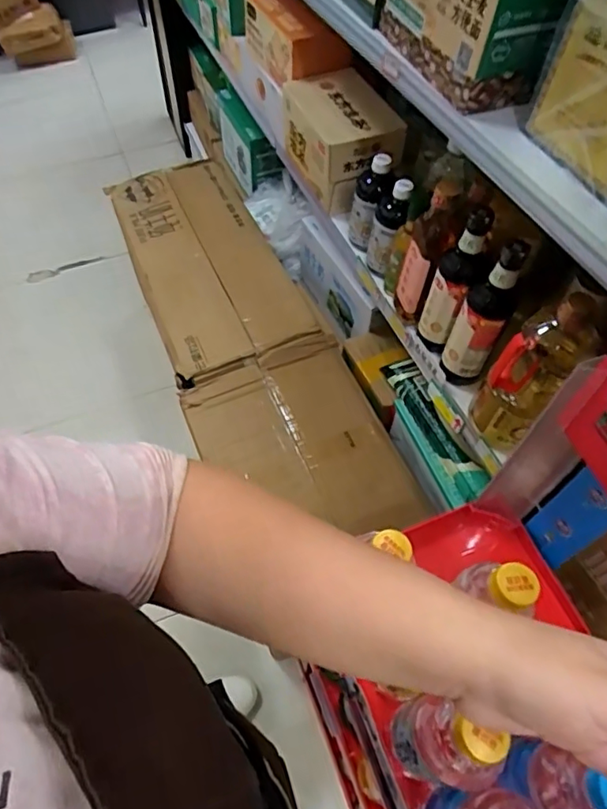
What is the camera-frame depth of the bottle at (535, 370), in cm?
67.5
